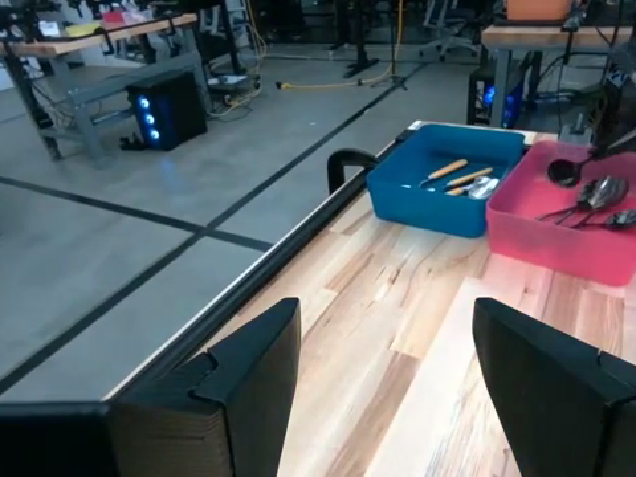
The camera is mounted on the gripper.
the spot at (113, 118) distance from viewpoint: 3.31 m
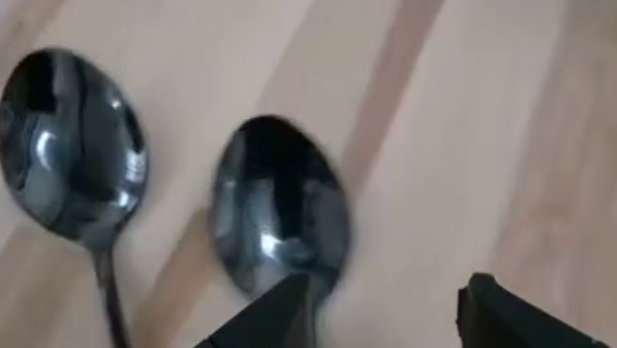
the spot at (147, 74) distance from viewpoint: 0.19 m
